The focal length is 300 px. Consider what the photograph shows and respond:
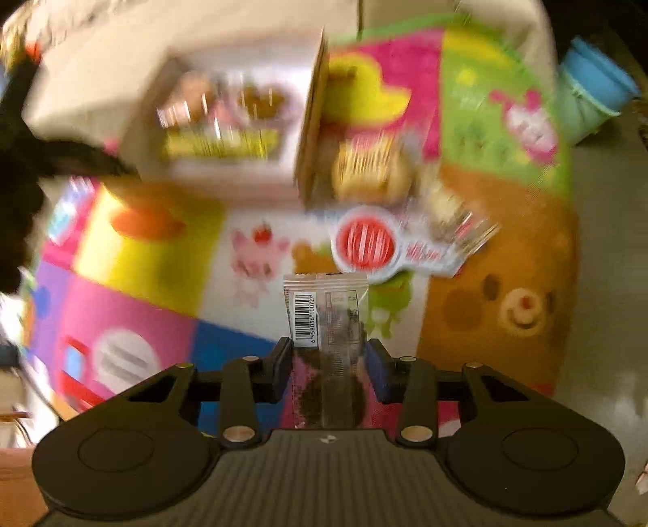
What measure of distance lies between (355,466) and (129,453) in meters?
0.04

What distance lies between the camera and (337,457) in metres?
0.05

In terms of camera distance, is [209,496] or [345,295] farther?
[345,295]

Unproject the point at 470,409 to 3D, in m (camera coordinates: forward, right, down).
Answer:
(0.066, 0.040, 0.036)

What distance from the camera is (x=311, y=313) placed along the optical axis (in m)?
0.12

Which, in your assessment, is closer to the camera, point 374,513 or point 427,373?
point 374,513

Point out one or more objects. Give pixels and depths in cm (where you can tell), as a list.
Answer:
- round red-and-white packet (368, 243)
- colourful mat (161, 251)
- barcode (305, 319): 12.5 cm
- box (227, 121)
- small bread pack (373, 170)
- blue container (595, 89)

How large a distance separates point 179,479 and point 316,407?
0.09m

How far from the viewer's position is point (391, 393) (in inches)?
3.50

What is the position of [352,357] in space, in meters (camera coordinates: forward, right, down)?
(0.122, 0.013, 0.035)

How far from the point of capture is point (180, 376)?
0.08 m

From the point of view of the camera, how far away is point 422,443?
0.170 feet

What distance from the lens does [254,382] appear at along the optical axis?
8.7cm

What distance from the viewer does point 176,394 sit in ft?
0.22

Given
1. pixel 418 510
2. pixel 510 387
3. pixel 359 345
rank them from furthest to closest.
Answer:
pixel 359 345 → pixel 510 387 → pixel 418 510

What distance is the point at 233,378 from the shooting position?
81mm

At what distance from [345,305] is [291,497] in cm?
9.1
